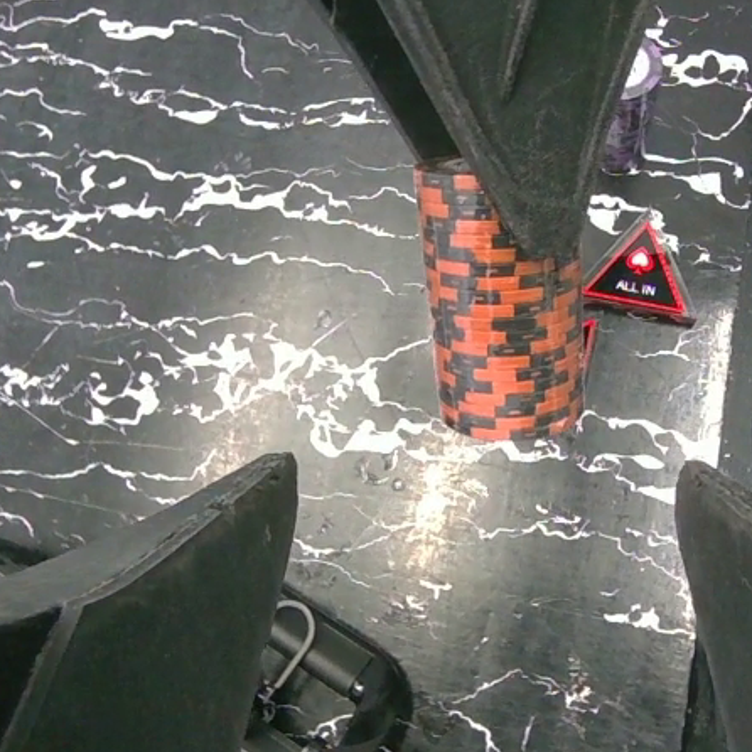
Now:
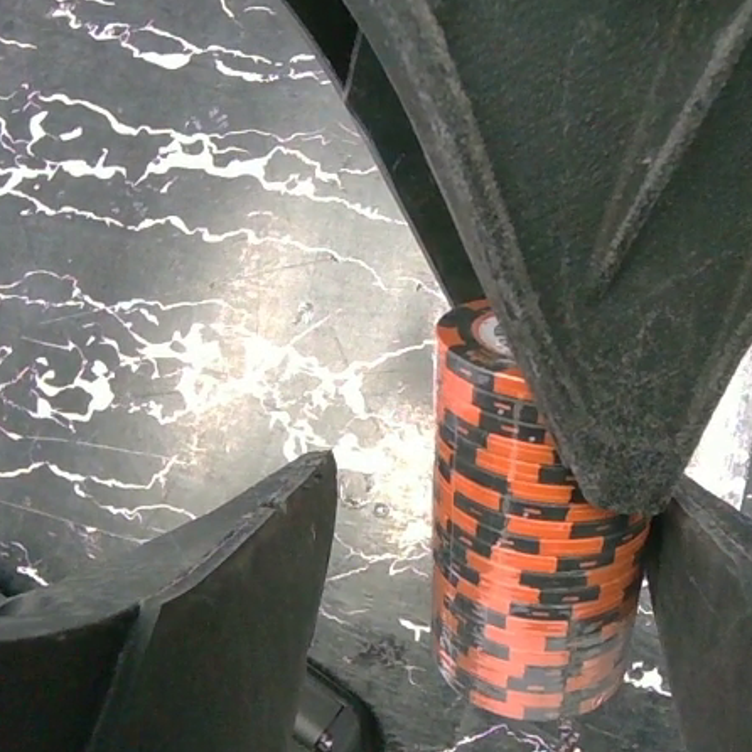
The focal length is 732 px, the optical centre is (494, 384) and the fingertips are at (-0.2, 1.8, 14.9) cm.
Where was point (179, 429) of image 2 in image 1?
[217, 426]
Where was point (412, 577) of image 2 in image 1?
[429, 541]
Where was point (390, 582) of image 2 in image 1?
[409, 547]
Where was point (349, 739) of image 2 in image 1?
[379, 689]
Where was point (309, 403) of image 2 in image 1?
[331, 396]
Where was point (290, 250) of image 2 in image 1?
[309, 266]
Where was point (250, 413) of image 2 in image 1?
[279, 408]
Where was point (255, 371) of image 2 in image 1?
[282, 372]
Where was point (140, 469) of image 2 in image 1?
[184, 463]
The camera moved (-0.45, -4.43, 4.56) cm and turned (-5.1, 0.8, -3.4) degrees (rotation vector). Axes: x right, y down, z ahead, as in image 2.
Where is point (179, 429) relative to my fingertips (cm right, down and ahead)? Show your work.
Match in image 1: (217, 426)
Lens distortion: small
Corrected for the turn = (217, 426) rotated by (5.1, -0.8, 3.4) degrees = (205, 344)
Shift in y = 344 - 429 = -85 px
Pixels from centre = 344 - 384 = -40 px
Depth = (focal length * move down - pixels from centre * move ahead) / shift = (732 * (-4.43) - (-40) * 4.56) / (-85) = (-3242.76 - (-182.4)) / (-85) = -3060.36 / (-85) = 36.0 cm
Right of the camera = (x - centre x) * depth / focal length = (179 - 494) * 36.0 / 732 = -15.5 cm
Down from the camera = (y - centre y) * depth / focal length = (429 - 384) * 36.0 / 732 = 2.2 cm
Offset = (right, down, depth) - fingertips = (-15.5, 2.2, 36.0) - (-0.2, 1.8, 14.9) = (-15.3, 0.4, 21.1) cm
Between the fingers? no
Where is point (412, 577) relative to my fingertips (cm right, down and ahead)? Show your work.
Match in image 1: (429, 541)
Lens distortion: small
Corrected for the turn = (429, 541) rotated by (5.1, -0.8, 3.4) degrees = (413, 470)
Shift in y = 470 - 577 = -107 px
Pixels from centre = 470 - 384 = 86 px
Depth = (focal length * move down - pixels from centre * move ahead) / shift = (732 * (-4.43) - 86 * 4.56) / (-107) = (-3242.76 - 392.16) / (-107) = -3634.92 / (-107) = 34.0 cm
Right of the camera = (x - centre x) * depth / focal length = (412 - 494) * 34.0 / 732 = -3.8 cm
Down from the camera = (y - centre y) * depth / focal length = (577 - 384) * 34.0 / 732 = 9.0 cm
Offset = (right, down, depth) - fingertips = (-3.8, 9.0, 34.0) - (-0.2, 1.8, 14.9) = (-3.6, 7.2, 19.1) cm
Between the fingers? no
